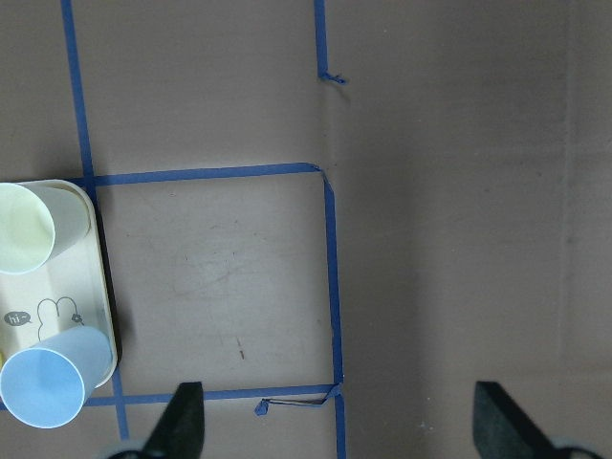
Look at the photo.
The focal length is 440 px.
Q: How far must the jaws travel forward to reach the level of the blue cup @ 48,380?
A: 267 mm
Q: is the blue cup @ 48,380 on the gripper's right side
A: no
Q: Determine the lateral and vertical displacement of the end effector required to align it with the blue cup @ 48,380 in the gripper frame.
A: left 274 mm, then down 122 mm
